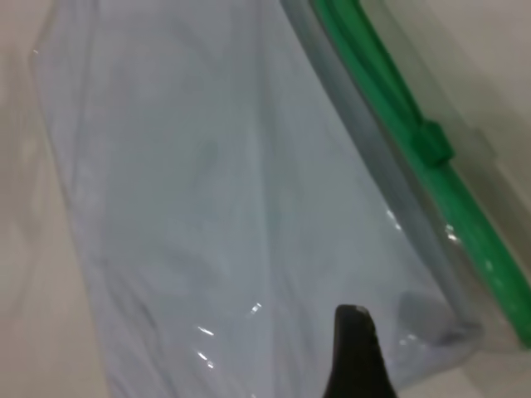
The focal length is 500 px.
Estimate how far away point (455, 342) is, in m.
0.151
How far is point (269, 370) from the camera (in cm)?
20.4
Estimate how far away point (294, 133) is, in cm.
19.6
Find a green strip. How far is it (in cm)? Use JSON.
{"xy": [419, 137], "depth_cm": 13.7}
